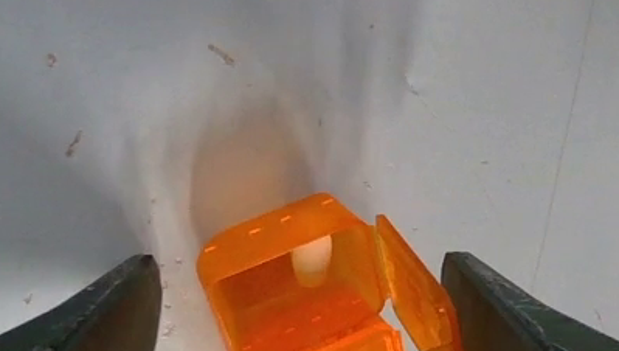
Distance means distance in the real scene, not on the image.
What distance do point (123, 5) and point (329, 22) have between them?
0.162 ft

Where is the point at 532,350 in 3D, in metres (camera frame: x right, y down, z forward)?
(0.030, 0.024, 0.091)

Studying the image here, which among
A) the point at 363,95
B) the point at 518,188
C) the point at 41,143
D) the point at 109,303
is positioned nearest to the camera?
the point at 109,303

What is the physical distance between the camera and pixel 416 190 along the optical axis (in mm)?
187

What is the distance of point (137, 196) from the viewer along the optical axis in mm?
147

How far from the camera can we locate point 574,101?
21.0cm

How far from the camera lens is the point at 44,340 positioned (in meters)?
0.094

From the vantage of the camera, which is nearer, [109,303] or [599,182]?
[109,303]

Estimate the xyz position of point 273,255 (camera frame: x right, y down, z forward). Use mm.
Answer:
(-8, 18, 149)

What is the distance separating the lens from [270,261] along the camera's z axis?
6.03 inches

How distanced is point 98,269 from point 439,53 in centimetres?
10.3

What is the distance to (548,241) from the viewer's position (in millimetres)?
221

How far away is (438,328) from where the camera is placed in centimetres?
13.0

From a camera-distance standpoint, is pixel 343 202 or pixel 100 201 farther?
pixel 343 202

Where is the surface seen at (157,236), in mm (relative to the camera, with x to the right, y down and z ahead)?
(-35, 14, 152)

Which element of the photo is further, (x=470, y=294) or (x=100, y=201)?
(x=100, y=201)

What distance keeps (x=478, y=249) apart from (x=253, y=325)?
8.4 centimetres

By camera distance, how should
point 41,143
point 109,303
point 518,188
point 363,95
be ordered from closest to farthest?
point 109,303, point 41,143, point 363,95, point 518,188

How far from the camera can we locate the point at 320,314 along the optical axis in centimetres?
15.3

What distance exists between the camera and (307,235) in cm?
15.3

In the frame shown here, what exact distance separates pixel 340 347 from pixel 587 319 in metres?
0.136

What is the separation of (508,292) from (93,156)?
0.286 ft

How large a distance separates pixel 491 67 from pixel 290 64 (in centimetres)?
6.4
